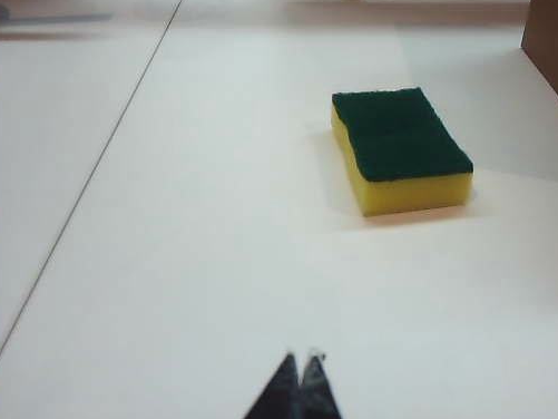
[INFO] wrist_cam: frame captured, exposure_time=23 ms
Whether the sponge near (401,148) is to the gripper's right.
yes

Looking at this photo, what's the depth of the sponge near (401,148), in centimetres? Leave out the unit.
31.9

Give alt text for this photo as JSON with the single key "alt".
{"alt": "A yellow sponge with a dark green scouring pad on a white surface, with dark gripper tips at the bottom edge"}

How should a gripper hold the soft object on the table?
Gently, by its opposite sides.

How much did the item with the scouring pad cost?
The photo doesn't show its price, so I can't tell.

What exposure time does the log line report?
The log line reports an exposure time of 23 ms.

